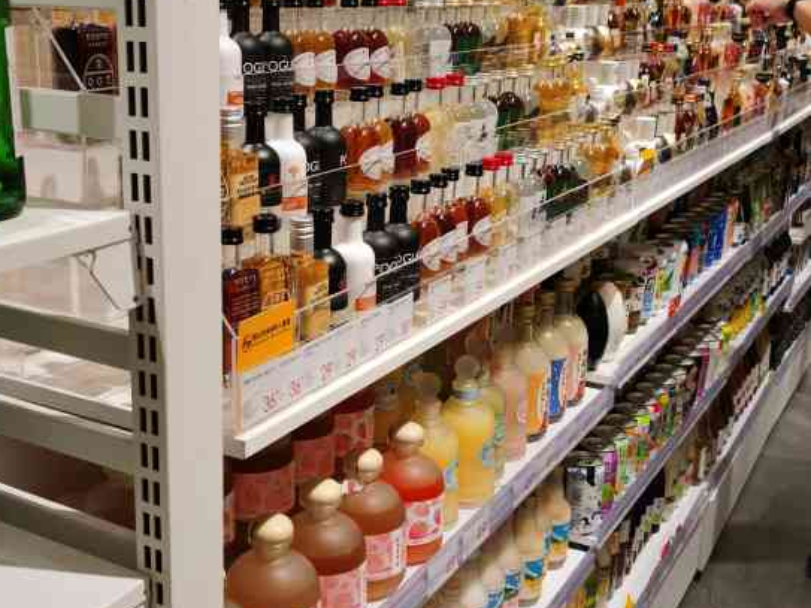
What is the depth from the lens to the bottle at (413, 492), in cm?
115.3
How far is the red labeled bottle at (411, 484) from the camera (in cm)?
115.3
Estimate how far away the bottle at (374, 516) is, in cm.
110.8
